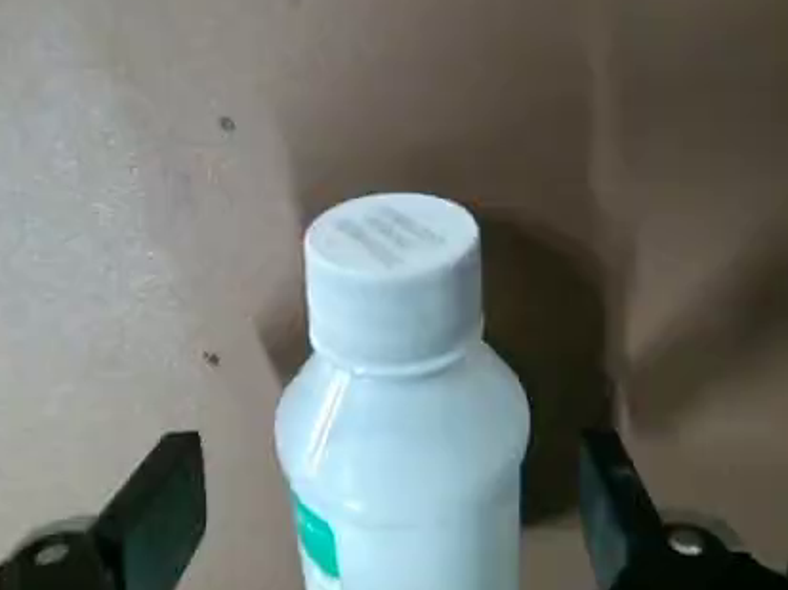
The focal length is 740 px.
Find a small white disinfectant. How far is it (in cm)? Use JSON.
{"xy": [399, 377], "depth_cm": 11.5}
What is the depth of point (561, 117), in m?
0.13
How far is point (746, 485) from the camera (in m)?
0.16
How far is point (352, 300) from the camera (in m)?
0.11
